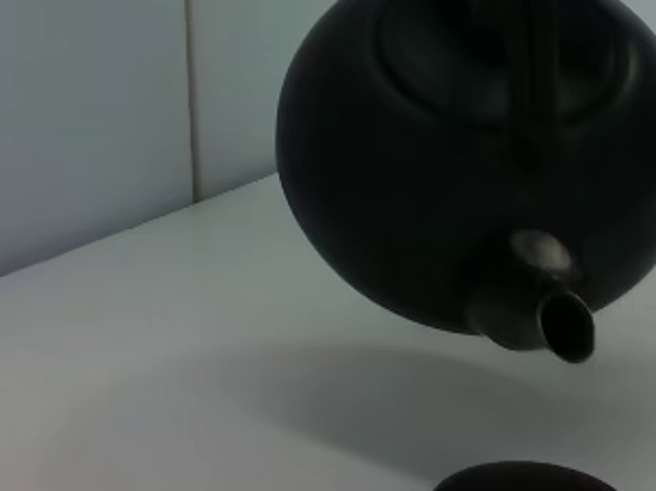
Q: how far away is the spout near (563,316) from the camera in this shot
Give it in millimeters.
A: roughly 310 mm
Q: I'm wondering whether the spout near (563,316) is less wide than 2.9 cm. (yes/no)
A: yes
